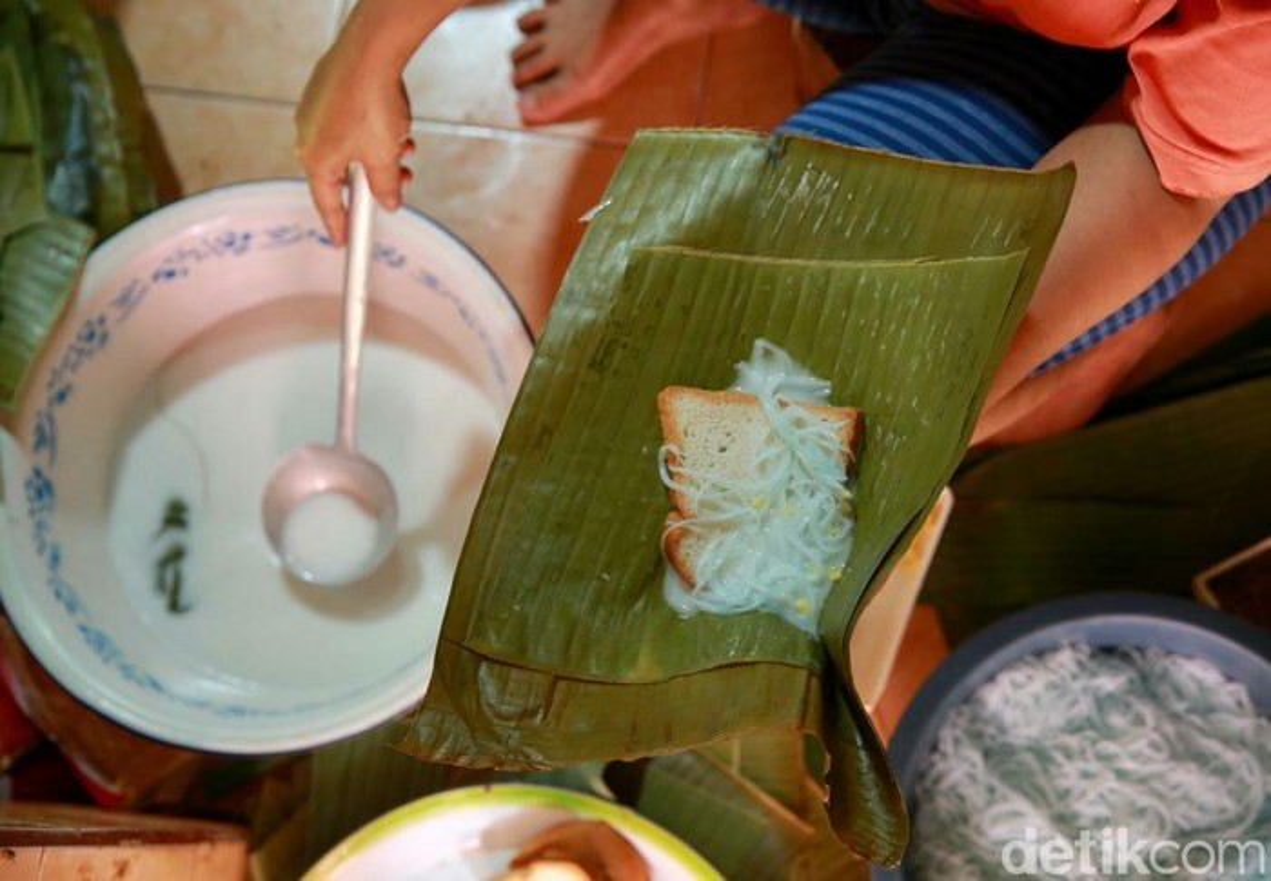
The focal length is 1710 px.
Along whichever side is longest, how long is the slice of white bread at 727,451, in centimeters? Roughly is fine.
10 cm
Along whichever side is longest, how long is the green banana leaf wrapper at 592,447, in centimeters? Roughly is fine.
36 cm
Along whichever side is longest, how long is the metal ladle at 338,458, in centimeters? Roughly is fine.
28 cm
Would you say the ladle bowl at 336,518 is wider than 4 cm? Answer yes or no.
Yes
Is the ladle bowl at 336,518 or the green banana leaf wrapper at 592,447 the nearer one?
The green banana leaf wrapper
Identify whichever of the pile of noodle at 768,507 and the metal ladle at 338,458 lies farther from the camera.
The metal ladle
